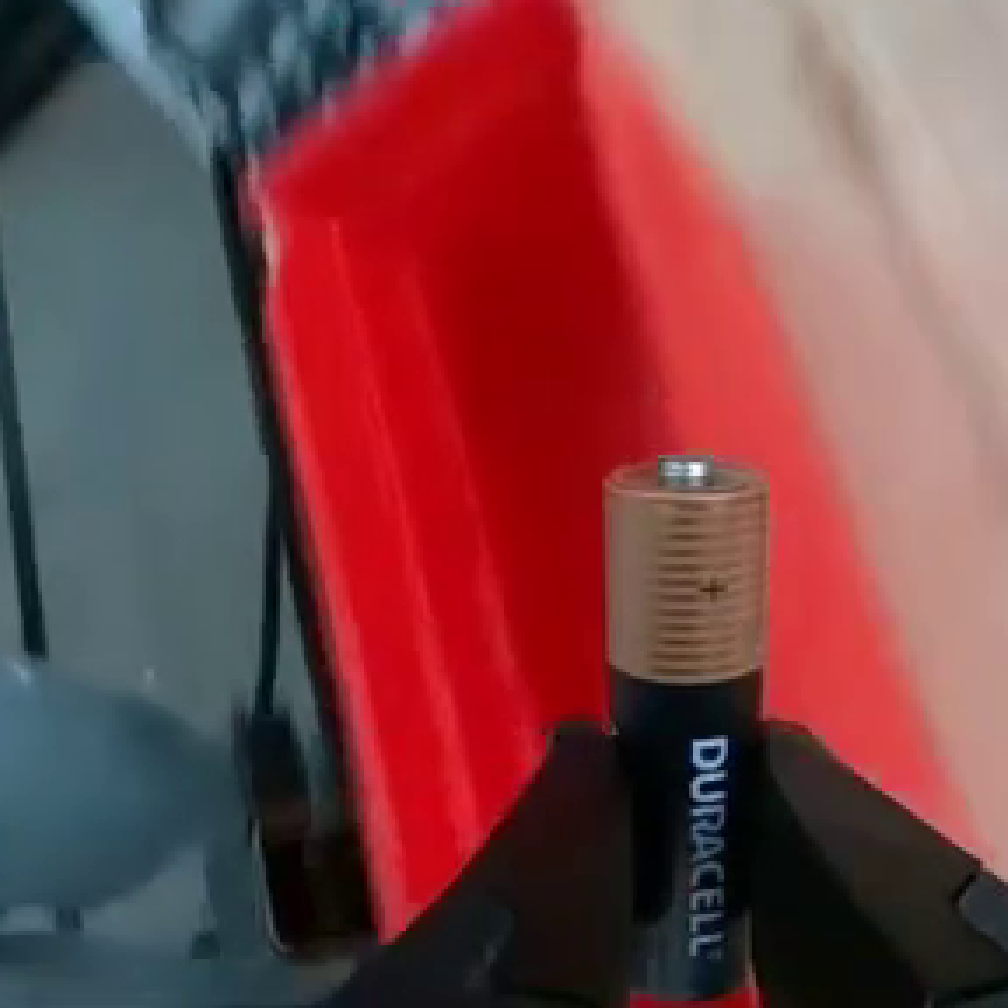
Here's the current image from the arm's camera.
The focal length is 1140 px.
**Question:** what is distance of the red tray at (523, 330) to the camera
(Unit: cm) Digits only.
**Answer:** 34.8

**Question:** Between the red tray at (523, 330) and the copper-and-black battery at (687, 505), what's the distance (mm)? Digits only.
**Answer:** 267

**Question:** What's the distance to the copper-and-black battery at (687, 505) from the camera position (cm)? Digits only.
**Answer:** 9.1

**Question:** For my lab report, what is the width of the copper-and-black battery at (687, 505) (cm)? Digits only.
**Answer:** 1.2

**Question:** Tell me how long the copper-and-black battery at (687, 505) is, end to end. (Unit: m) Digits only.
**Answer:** 0.047

